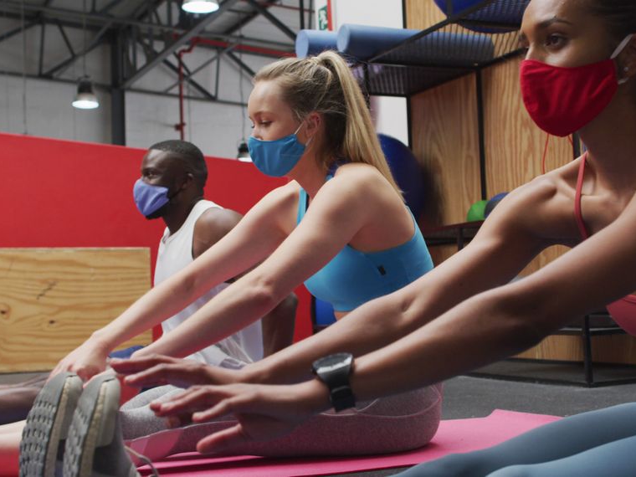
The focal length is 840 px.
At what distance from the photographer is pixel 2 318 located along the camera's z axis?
3973 millimetres

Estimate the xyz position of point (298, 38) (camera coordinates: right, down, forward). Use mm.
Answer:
(-112, -1147, 4794)

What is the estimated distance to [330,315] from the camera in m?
4.51

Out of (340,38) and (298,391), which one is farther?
(340,38)

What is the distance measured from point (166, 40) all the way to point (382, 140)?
9.97 meters

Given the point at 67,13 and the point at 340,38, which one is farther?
the point at 67,13

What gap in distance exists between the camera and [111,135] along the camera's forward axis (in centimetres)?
1509

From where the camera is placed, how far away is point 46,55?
14.6 m

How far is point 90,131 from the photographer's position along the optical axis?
49.0 ft

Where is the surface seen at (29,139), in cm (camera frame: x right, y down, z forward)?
(-161, -56, 476)

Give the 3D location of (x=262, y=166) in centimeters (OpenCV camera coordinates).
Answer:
(-13, -17, 199)

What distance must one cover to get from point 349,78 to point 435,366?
1.30 meters

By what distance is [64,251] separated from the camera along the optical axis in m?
4.15

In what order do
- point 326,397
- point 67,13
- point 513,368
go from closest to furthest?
point 326,397, point 513,368, point 67,13

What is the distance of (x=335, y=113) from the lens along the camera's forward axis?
2.01m

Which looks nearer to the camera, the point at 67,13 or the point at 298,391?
the point at 298,391

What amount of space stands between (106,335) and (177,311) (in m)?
0.28

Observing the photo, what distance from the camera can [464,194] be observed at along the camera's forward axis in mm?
4847

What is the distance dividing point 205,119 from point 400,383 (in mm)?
15634

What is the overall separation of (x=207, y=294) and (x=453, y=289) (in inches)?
58.4

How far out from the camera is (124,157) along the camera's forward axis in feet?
16.7

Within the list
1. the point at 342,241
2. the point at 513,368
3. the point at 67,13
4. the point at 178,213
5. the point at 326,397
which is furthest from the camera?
the point at 67,13

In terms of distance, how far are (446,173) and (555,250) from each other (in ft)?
3.51
